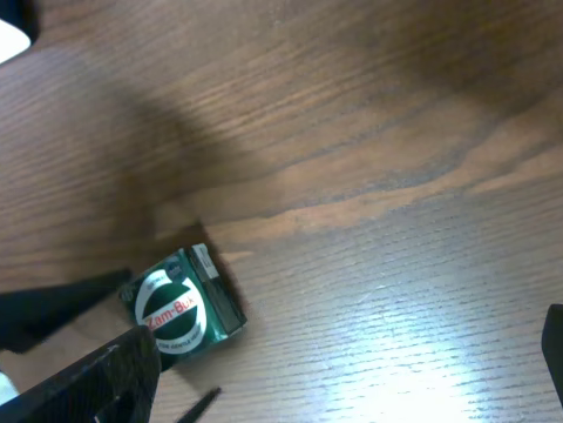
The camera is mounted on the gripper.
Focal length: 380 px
To centre the white barcode scanner in the photo, should the white barcode scanner be slid left or right, as seen from the camera?
=> right
Should the camera swing right or left to carry the white barcode scanner away from the centre of the view?
=> right
